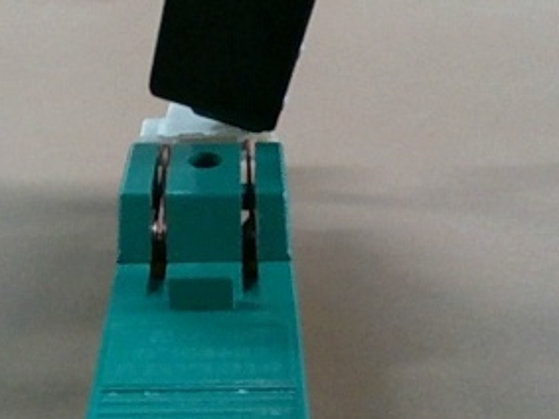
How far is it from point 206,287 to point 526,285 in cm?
10.8

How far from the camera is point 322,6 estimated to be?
469 mm

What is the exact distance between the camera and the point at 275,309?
174 mm

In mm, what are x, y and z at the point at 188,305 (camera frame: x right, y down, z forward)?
(-21, 22, 173)

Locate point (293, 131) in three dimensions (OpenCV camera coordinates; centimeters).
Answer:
(0.6, -3.2, 32.1)

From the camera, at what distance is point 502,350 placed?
0.680 ft

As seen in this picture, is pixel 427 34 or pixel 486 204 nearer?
pixel 486 204

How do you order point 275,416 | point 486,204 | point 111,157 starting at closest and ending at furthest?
point 275,416
point 486,204
point 111,157

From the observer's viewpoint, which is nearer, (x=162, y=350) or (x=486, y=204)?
(x=162, y=350)

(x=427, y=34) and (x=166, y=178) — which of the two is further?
(x=427, y=34)

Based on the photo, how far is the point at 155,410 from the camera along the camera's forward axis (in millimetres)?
148

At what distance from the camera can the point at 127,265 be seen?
0.185 meters

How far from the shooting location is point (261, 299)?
17.6cm

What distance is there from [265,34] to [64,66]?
22.9 cm

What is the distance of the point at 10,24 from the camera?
17.16 inches

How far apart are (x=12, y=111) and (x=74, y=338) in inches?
6.35

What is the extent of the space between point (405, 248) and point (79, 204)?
11.5 cm

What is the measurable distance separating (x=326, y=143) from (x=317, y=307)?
0.105m

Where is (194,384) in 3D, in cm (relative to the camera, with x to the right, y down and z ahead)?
(-1.7, 3.5, 15.4)

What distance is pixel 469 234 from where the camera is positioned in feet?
0.841

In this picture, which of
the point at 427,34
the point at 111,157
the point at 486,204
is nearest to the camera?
the point at 486,204

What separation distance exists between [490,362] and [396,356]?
0.99 inches

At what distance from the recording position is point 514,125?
32.8cm
